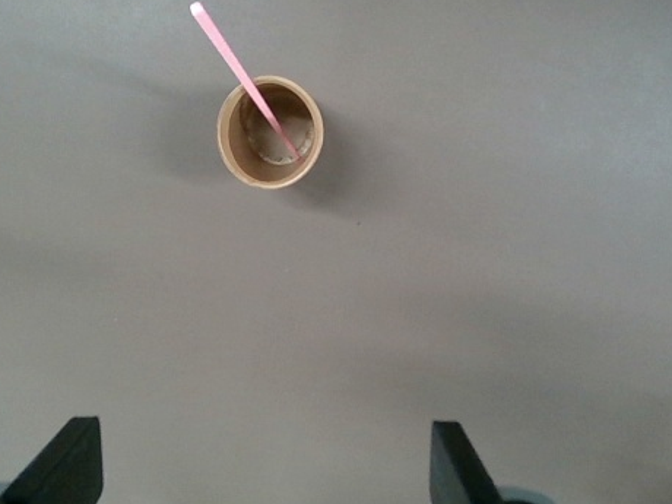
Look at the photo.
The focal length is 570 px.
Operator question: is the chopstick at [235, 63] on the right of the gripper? no
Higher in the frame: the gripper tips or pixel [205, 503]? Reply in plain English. The gripper tips are higher in the frame.
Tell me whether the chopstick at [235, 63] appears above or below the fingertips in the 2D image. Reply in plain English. In the 2D image, the chopstick at [235, 63] is above the fingertips.
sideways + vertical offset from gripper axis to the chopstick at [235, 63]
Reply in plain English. Aligning the claw with the chopstick at [235, 63] in gripper coordinates takes 0.036 m to the left and 0.145 m up.
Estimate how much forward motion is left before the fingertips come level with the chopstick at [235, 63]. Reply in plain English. The gripper's remaining advance to be level with the chopstick at [235, 63] is 0.234 m.
